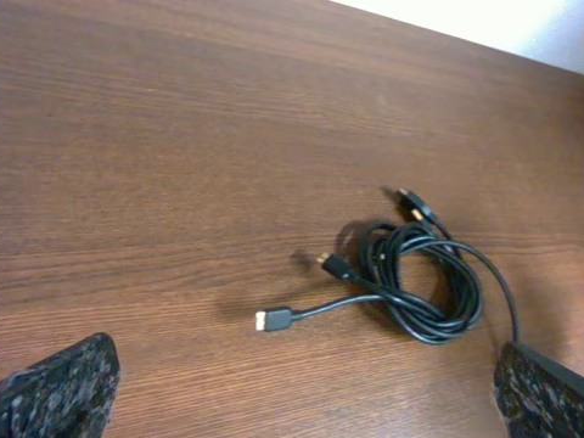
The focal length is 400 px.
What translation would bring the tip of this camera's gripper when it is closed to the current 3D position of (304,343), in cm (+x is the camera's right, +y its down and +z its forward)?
(0.5, 6.0, 20.3)

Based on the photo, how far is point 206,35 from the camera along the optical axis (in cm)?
43.0

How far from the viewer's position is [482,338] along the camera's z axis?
14.34 inches

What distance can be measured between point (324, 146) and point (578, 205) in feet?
1.378

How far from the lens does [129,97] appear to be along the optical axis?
351mm

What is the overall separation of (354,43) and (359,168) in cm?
22.4

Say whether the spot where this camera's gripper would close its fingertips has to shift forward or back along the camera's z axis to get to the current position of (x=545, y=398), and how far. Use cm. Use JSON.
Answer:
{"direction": "back", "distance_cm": 2.0}

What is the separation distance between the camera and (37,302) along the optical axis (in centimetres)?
24.9

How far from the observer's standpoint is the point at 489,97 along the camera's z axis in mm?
614

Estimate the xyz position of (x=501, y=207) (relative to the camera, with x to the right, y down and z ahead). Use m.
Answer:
(0.263, -0.015, 0.479)

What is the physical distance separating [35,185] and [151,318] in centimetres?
12.5

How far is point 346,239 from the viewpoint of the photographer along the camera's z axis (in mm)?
362

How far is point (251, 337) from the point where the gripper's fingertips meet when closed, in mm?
200

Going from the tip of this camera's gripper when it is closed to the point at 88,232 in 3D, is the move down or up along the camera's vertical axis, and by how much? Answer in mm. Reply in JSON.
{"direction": "up", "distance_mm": 24}

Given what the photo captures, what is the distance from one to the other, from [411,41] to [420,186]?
0.293 meters

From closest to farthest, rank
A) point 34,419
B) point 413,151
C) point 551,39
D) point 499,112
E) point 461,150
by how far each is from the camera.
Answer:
point 34,419 → point 413,151 → point 461,150 → point 499,112 → point 551,39

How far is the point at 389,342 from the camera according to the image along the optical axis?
325 mm

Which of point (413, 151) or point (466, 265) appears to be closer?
point (466, 265)

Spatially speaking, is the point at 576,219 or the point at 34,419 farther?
the point at 576,219

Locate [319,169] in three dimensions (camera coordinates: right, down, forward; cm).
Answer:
(2.8, -4.9, 39.4)

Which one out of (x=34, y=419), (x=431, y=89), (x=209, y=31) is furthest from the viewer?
(x=431, y=89)

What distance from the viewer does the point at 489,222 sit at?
1.497 feet

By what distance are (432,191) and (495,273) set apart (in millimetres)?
115

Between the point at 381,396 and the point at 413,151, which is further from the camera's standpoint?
the point at 413,151

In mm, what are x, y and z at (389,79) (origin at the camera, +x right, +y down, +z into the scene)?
(133, -188, 527)

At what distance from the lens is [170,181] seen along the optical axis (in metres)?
0.325

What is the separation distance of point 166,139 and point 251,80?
0.127m
